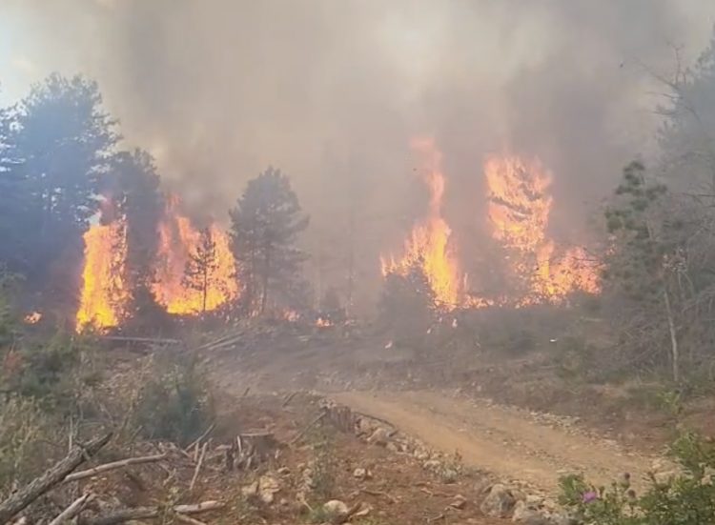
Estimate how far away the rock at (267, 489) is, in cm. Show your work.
Opposite edges: (269, 475), (269, 504)
Physical size ~ 36.2 cm
Size in the image = 504 - 475 = 29 px
Focal length ~ 600 px
Distance from the camera = focal length * physical size / size in the image = 600 * 36.2 / 29 = 749.0 cm
